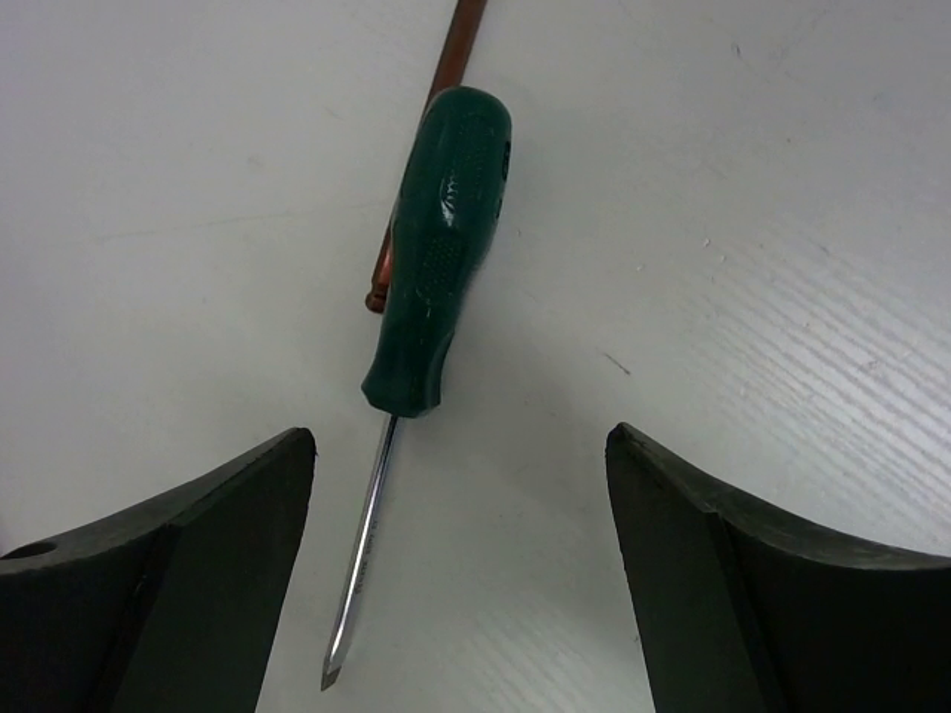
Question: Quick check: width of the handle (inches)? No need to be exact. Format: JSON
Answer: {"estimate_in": 1}

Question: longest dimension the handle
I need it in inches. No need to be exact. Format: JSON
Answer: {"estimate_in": 4}

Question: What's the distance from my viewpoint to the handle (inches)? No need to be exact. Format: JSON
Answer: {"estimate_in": 6}

